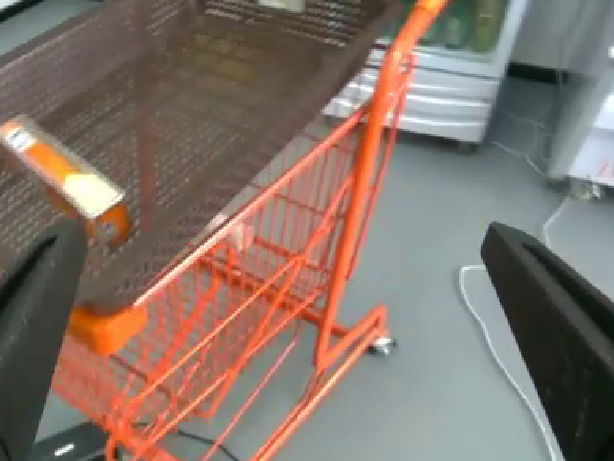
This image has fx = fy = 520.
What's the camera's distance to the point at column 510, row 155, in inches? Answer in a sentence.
Its depth is about 72.1 in.

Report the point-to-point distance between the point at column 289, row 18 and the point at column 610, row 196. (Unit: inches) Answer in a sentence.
I'd say 55.1 in.

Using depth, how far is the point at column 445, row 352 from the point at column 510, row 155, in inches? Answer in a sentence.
They're about 32.4 in apart.

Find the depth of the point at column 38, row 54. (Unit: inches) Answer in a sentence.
It's about 22.3 in away.

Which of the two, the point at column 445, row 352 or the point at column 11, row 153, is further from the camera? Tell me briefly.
the point at column 445, row 352

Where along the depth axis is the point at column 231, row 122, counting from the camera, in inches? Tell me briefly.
Estimated at 22.5 in.

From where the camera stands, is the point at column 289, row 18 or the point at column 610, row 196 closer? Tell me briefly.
Going with the point at column 289, row 18.

